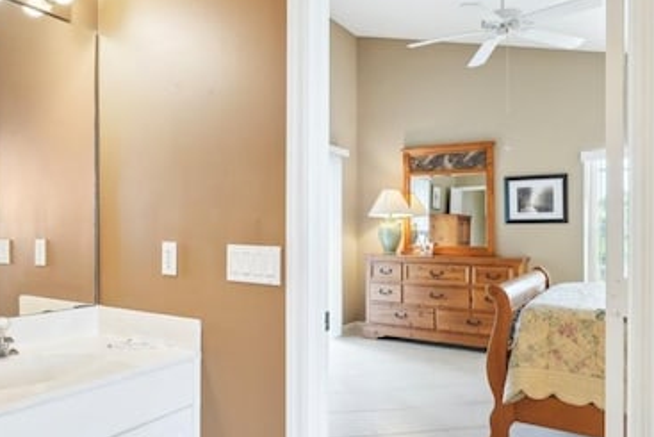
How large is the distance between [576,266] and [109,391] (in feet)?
16.4

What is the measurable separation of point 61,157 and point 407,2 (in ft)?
12.2

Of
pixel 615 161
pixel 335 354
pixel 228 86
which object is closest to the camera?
pixel 615 161

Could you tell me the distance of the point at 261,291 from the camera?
1619mm

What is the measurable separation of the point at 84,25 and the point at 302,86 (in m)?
1.00

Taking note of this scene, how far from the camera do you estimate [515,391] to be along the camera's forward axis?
9.66 ft

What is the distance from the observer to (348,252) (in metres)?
6.09

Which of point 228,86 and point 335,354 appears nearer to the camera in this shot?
point 228,86

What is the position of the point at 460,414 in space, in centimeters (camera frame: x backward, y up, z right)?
(-351, -130, 88)

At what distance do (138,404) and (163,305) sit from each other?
40 centimetres

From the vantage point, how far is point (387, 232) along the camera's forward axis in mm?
5885

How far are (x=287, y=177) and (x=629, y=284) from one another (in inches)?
35.4

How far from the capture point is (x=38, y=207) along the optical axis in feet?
6.04

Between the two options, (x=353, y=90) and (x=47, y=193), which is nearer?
(x=47, y=193)

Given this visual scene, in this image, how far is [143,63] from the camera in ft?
6.11

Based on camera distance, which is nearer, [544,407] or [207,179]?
[207,179]

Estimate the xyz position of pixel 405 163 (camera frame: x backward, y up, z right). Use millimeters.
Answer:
(-6070, 625, 876)

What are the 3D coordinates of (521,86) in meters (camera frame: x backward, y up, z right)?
(-5.59, 1.35, 1.98)

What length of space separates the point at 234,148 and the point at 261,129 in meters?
0.12

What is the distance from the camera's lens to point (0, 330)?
1.59 meters

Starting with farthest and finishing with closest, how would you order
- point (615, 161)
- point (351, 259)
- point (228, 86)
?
1. point (351, 259)
2. point (228, 86)
3. point (615, 161)

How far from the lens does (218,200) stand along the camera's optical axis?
1706 mm

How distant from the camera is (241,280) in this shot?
5.42 ft
